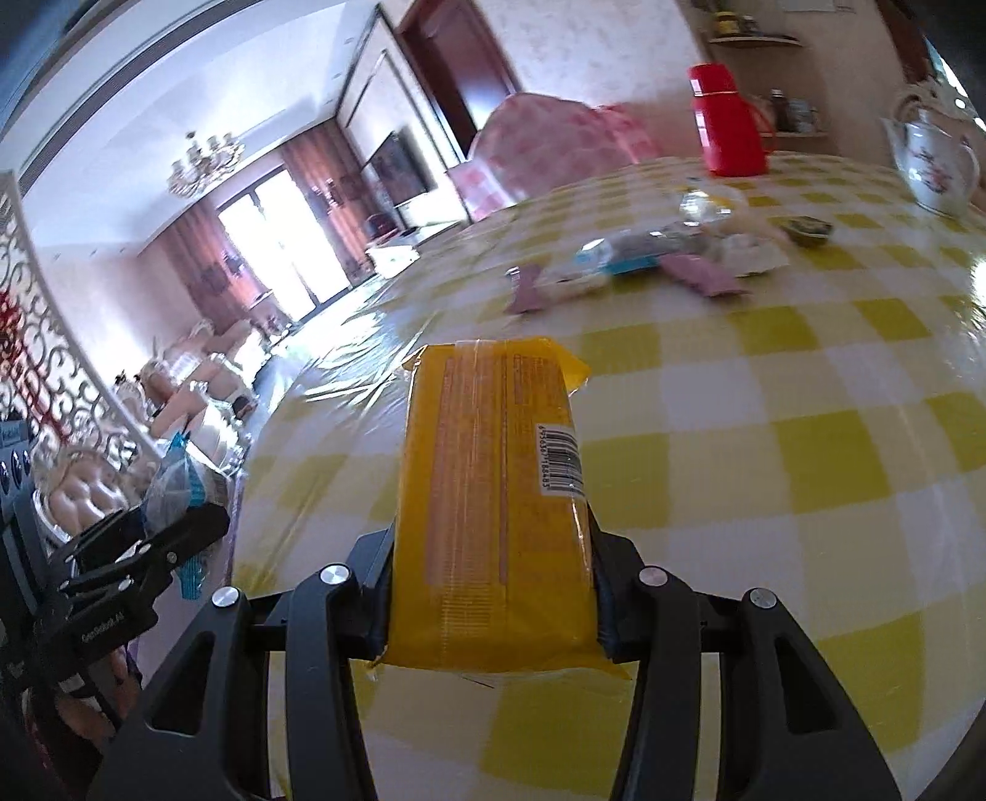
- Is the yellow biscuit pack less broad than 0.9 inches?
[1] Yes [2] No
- [2] No
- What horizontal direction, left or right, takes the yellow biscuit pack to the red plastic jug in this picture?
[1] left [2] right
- [2] right
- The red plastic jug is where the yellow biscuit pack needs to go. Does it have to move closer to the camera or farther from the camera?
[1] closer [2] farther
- [2] farther
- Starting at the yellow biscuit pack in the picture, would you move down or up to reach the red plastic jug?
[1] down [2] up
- [2] up
